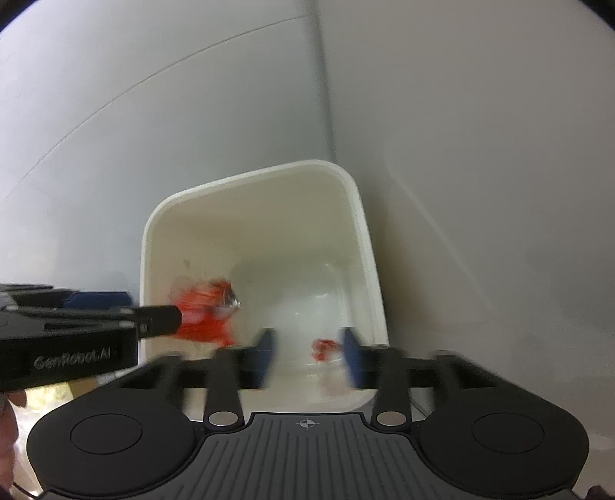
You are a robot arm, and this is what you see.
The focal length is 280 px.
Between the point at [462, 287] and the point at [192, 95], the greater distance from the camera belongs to the point at [192, 95].
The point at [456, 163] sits 117 millimeters from the camera.
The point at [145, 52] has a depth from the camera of 138 millimeters.
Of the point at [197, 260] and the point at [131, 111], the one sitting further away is the point at [197, 260].
